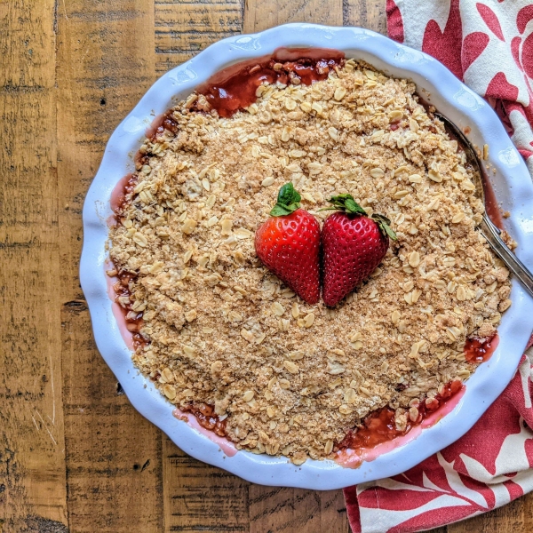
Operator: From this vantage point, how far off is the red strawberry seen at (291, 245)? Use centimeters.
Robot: Its depth is about 45.1 centimeters.
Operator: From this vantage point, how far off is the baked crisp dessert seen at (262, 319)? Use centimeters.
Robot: Its depth is about 47.5 centimeters.
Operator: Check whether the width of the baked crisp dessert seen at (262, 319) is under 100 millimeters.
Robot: no
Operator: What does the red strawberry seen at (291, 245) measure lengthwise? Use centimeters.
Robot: Roughly 6.7 centimeters.
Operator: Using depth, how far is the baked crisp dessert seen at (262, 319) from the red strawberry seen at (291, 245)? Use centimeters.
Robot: I get 5.2 centimeters.
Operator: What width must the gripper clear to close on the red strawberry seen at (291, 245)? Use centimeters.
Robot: Around 3.7 centimeters across.
